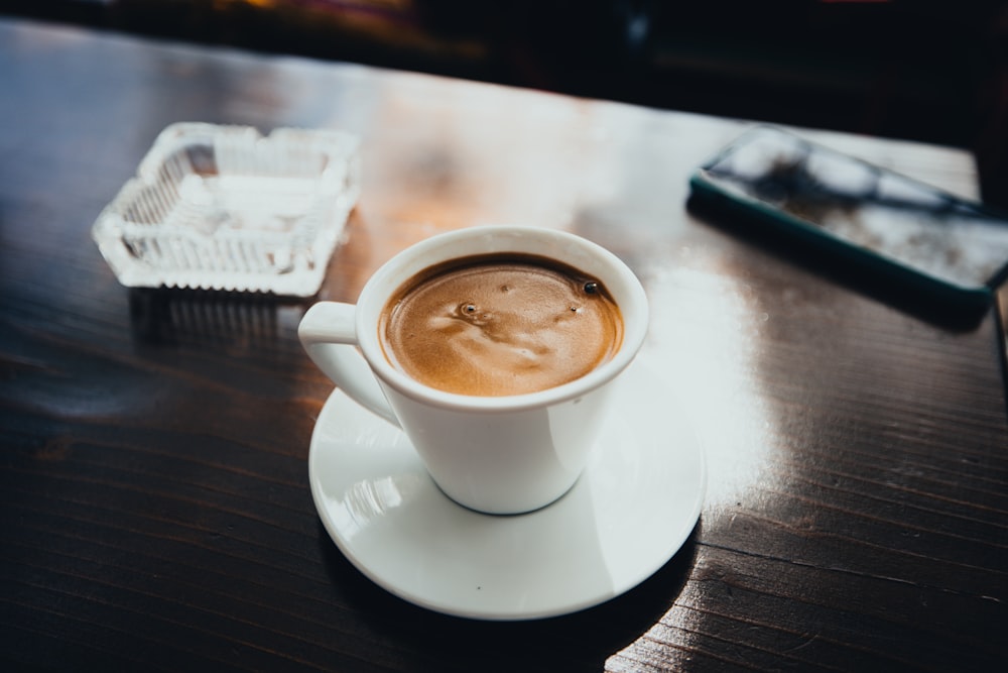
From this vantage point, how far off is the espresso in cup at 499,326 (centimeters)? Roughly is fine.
Roughly 29 centimeters
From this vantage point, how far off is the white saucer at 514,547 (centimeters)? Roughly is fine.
Roughly 27 centimeters
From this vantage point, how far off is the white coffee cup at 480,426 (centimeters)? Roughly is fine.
Roughly 25 centimeters
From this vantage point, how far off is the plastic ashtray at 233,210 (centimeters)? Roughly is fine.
Roughly 42 centimeters
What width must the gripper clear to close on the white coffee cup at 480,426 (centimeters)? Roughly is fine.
Roughly 7 centimeters
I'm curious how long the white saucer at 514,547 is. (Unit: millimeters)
Roughly 107 millimeters
